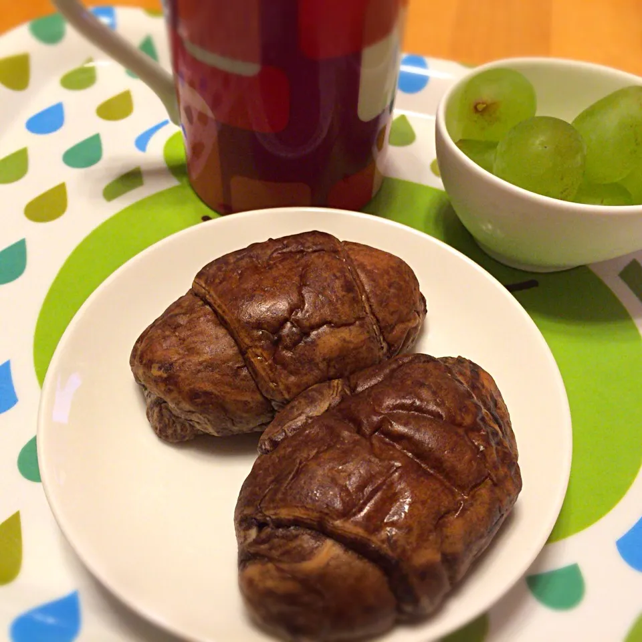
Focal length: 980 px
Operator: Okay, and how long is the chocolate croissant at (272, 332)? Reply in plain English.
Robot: The longest visible dimension of the chocolate croissant at (272, 332) is 86 mm.
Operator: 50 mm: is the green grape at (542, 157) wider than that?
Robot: no
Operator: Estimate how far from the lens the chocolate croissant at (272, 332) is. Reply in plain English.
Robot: The camera is separated from the chocolate croissant at (272, 332) by 285 mm.
